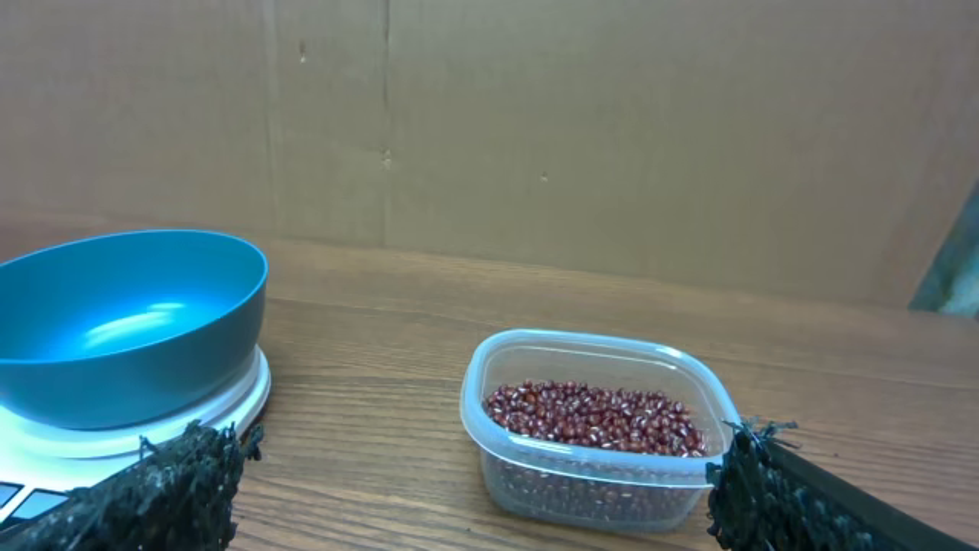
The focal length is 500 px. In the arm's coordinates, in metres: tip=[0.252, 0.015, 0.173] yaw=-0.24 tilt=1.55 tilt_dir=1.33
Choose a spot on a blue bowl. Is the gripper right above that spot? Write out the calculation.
Blue bowl: at (130, 306)
Spot straight below the gripper: below the image
Offset right in the image ≈ -0.260 m
Offset up in the image ≈ 0.252 m
Image right, in the arm's axes = (cos(yaw), sin(yaw)) = (cos(-0.24), sin(-0.24)) = (0.971, -0.238)
Image up, in the arm's axes = (-sin(yaw), cos(yaw)) = (0.238, 0.971)
Move = offset right × image right + offset up × image up = -0.260 × (0.971, -0.238) + 0.252 × (0.238, 0.971) = (-0.192, 0.307) m
Goal = tip + move = (0.252, 0.015) + (-0.192, 0.307) = (0.060, 0.322) m
Distance to move = √((-0.192)² + 0.307²) = 0.362 m
Lined up (within 0.02 m)? 0.362 ≥ 0.02, so no
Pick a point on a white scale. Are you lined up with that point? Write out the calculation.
White scale: at (55, 459)
Spot straight below the gripper: below the image
Offset right in the image ≈ -0.227 m
Offset up in the image ≈ 0.130 m
Image right, in the arm's axes = (cos(yaw), sin(yaw)) = (cos(-0.24), sin(-0.24)) = (0.971, -0.238)
Image up, in the arm's axes = (-sin(yaw), cos(yaw)) = (0.238, 0.971)
Move = offset right × image right + offset up × image up = -0.227 × (0.971, -0.238) + 0.130 × (0.238, 0.971) = (-0.189, 0.180) m
Goal = tip + move = (0.252, 0.015) + (-0.189, 0.180) = (0.063, 0.195) m
Distance to move = √((-0.189)² + 0.180²) = 0.261 m
Lined up (within 0.02 m)? 0.261 ≥ 0.02, so no
